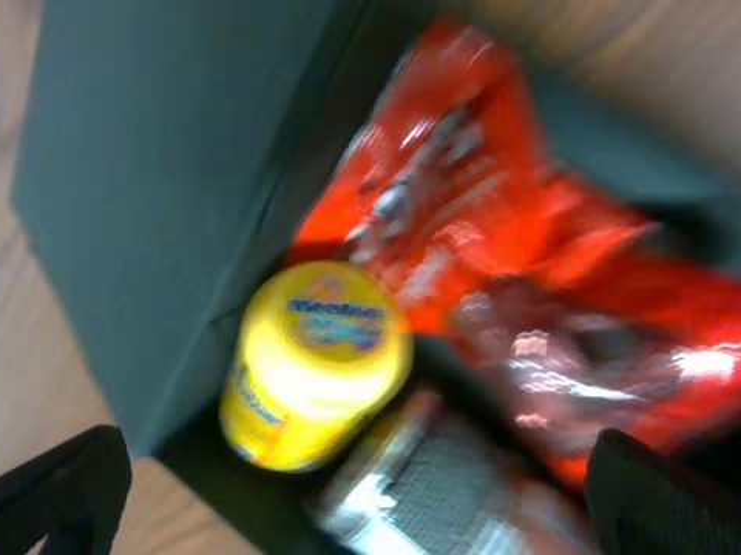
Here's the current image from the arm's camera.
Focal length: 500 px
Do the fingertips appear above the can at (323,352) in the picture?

No.

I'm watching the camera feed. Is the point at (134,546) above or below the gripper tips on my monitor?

In the photo, the point at (134,546) is below the gripper tips.

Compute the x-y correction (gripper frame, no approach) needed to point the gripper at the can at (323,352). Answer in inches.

Go 0.4 in to the left and 1.0 in down.

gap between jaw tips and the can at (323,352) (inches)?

It's 3.0 in.

